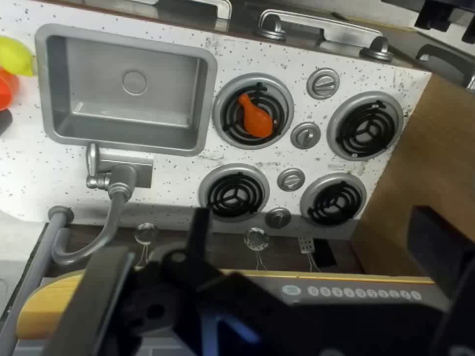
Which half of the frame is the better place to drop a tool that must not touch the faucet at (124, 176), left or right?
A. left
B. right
B. right
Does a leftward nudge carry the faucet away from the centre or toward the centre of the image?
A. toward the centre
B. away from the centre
B. away from the centre
